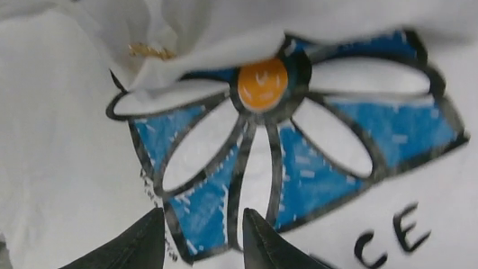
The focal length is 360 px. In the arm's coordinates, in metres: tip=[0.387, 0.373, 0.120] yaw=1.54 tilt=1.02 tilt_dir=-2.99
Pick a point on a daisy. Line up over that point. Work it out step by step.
Daisy: at (262, 85)
Spot straight below the gripper: (252, 216)
Error right in the image ≈ 0.009 m
Error up in the image ≈ 0.093 m
Image right, in the arm's axes = (cos(yaw), sin(yaw)) = (cos(1.54), sin(1.54)) = (0.031, 1.000)
Image up, in the arm's axes = (-sin(yaw), cos(yaw)) = (-1.000, 0.031)
Move = error right × image right + error up × image up = 0.009 × (0.031, 1.000) + 0.093 × (-1.000, 0.031) = (-0.093, 0.012) m
New position = tip + move = (0.387, 0.373) + (-0.093, 0.012) = (0.294, 0.385) m
Length of the move = √((-0.093)² + 0.012²) = 0.094 m
Lined up before the move (within 0.02 m)? 0.094 ≥ 0.02, so no
